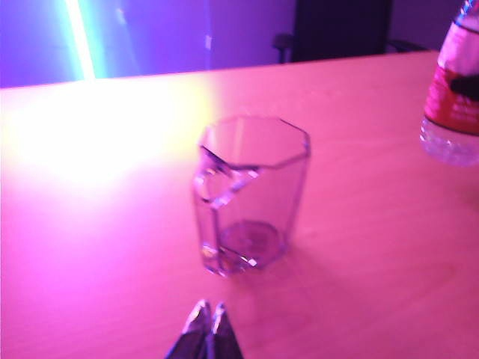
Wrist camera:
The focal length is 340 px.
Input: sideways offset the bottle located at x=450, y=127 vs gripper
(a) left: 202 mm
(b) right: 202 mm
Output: (b) right: 202 mm
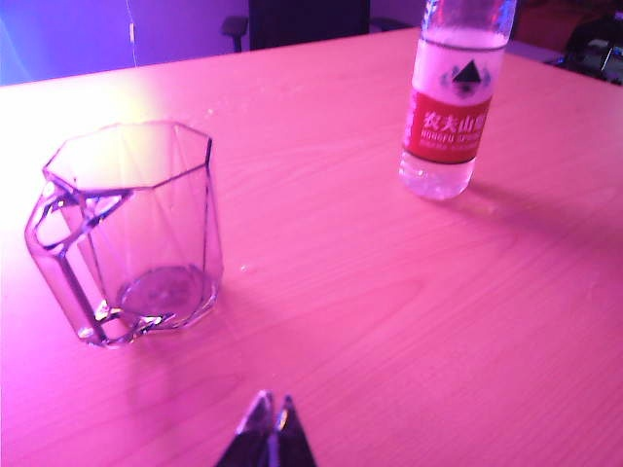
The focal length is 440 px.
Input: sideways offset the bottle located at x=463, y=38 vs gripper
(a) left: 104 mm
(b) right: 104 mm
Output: (b) right: 104 mm
